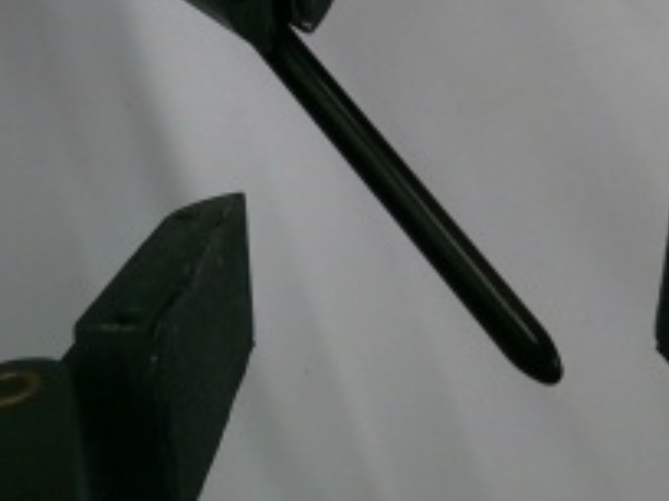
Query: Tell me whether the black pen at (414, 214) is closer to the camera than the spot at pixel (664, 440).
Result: Yes.
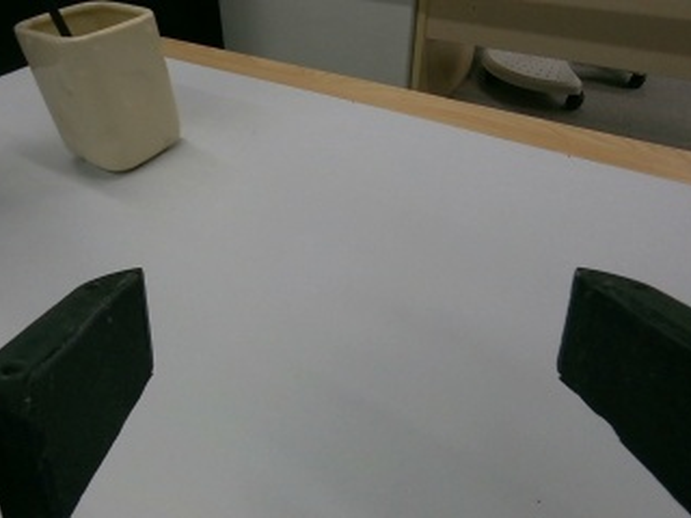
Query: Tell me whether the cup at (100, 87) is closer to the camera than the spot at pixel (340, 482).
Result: No.
